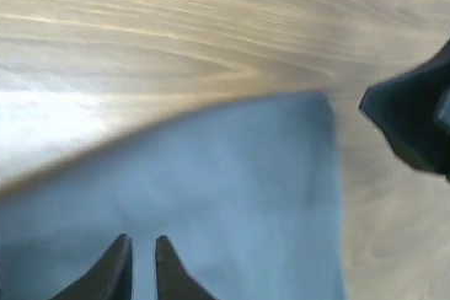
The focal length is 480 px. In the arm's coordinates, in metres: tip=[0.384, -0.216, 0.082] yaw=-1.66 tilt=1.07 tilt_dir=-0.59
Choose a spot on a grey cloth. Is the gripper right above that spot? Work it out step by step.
Grey cloth: at (236, 180)
Where the gripper would land: (53, 234)
Error right in the image ≈ 0.113 m
Error up in the image ≈ 0.022 m
Image right, in the arm's axes = (cos(yaw), sin(yaw)) = (cos(-1.66), sin(-1.66)) = (-0.089, -0.996)
Image up, in the arm's axes = (-sin(yaw), cos(yaw)) = (0.996, -0.089)
Move = error right * image right + error up * image up = 0.113 * (-0.089, -0.996) + 0.022 * (0.996, -0.089) = (0.012, -0.115) m
New position = tip + move = (0.384, -0.216) + (0.012, -0.115) = (0.396, -0.331) m
Length of the move = sqrt(0.012^2 + (-0.115)^2) = 0.116 m
Lined up (within 0.02 m)? 0.116 >= 0.02, so no
